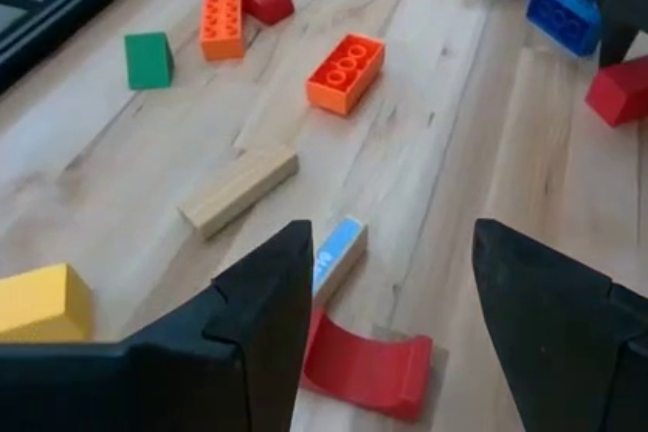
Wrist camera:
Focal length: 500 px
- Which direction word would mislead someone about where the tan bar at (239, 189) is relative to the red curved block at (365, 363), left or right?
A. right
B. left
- A. right
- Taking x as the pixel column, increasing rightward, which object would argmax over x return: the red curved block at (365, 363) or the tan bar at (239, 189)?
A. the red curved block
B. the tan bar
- A. the red curved block
